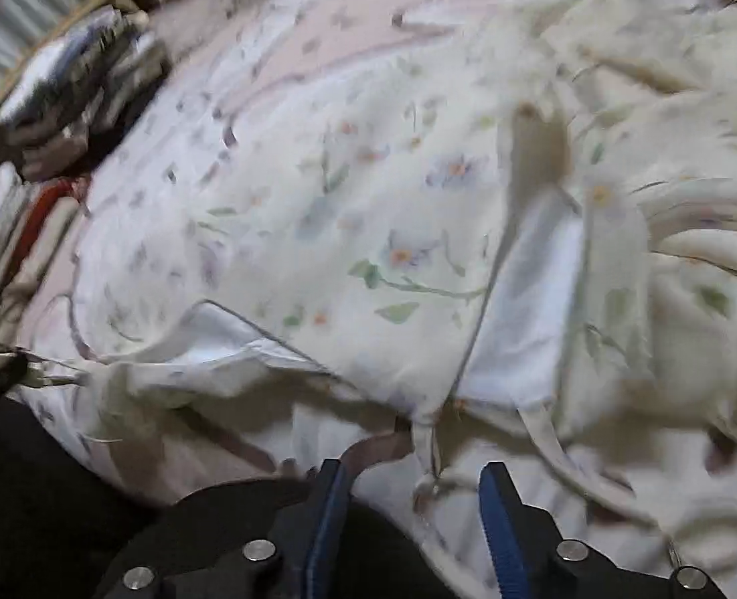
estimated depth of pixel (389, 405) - 0.150m
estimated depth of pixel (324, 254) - 0.177m
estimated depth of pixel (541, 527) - 0.074m
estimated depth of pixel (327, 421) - 0.179m
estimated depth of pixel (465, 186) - 0.156m
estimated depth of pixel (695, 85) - 0.137m
